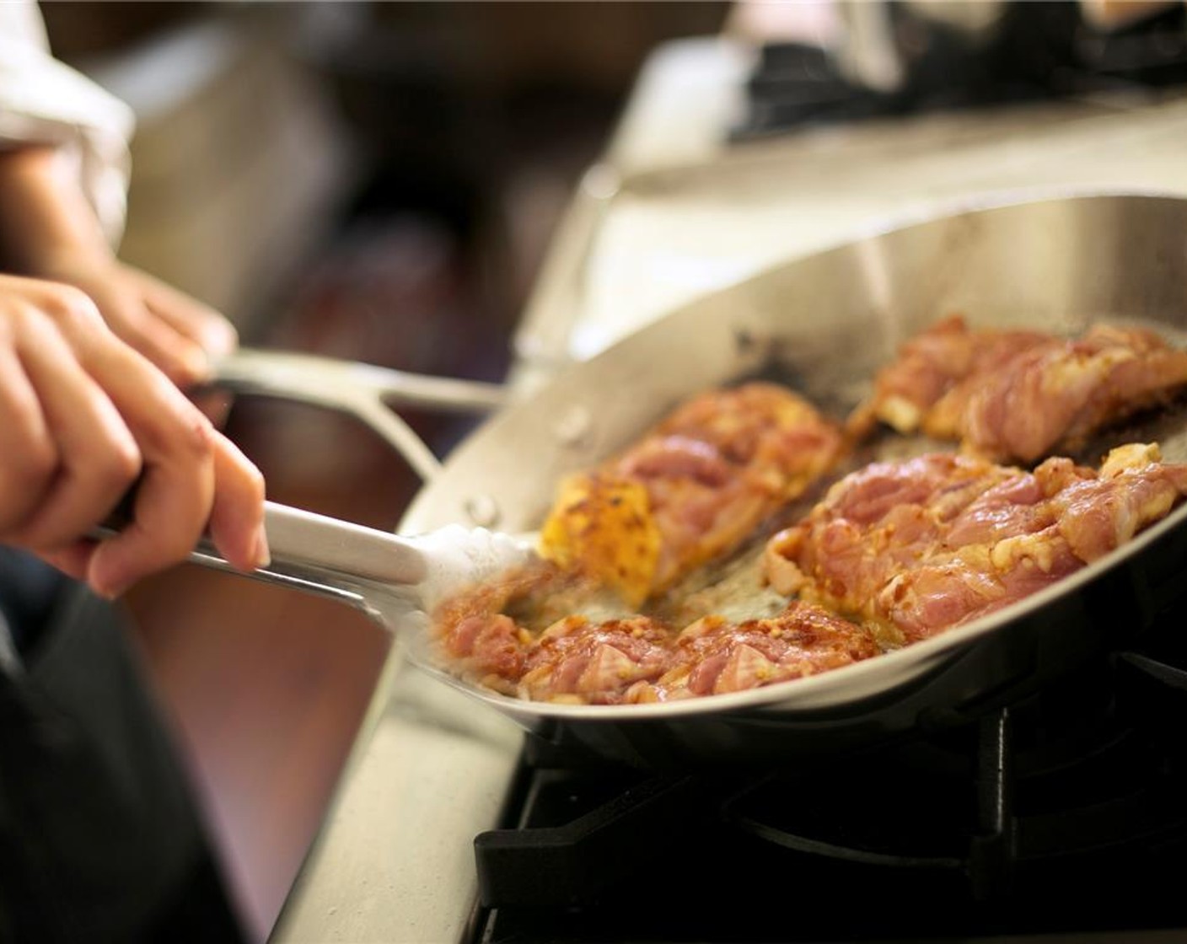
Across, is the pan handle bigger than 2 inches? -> nope
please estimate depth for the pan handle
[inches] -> 29.3
